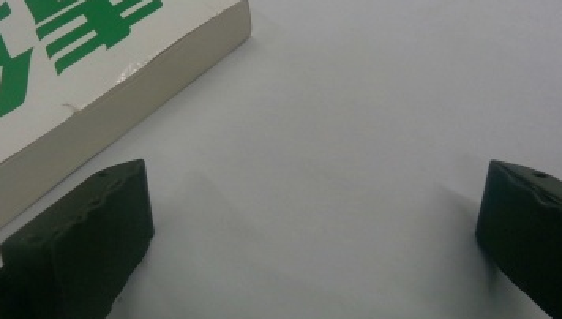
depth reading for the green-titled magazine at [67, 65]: 10.0 centimeters
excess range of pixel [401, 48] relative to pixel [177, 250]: 3.3 centimeters
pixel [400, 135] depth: 11.0 centimeters
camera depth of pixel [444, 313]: 8.7 centimeters
